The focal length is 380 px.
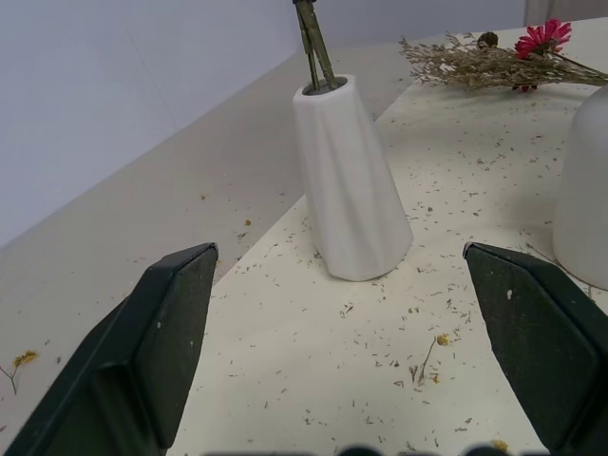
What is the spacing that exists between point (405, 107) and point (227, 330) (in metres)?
0.362

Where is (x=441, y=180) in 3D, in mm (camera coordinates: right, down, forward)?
(123, -45, 337)

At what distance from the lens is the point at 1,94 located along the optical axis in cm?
47.0

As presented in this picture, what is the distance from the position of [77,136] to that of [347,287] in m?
0.492

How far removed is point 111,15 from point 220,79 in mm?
212

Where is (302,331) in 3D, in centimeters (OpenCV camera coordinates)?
(-0.1, 6.7, 24.9)

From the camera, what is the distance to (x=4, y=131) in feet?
1.577

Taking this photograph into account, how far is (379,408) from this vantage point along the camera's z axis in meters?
0.197

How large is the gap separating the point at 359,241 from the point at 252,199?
18.9 cm

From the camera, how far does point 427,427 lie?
7.19 inches

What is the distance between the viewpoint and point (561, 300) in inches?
2.71

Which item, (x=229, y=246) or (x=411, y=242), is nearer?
(x=411, y=242)

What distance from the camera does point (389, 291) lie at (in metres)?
0.254

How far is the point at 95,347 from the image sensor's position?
0.202 ft

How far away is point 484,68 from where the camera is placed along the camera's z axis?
42.2 centimetres

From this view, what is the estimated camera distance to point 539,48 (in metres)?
0.382

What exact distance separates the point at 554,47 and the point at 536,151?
0.139 metres

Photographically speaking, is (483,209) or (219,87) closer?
(483,209)

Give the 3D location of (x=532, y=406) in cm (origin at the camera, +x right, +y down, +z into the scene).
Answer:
(4.7, 3.6, 7.6)

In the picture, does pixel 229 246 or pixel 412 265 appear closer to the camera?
pixel 412 265

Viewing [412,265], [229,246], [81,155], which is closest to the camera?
[412,265]

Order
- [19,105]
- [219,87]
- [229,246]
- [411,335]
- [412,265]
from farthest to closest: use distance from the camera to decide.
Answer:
[219,87] → [19,105] → [229,246] → [412,265] → [411,335]

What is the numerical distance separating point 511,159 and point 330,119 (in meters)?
0.210
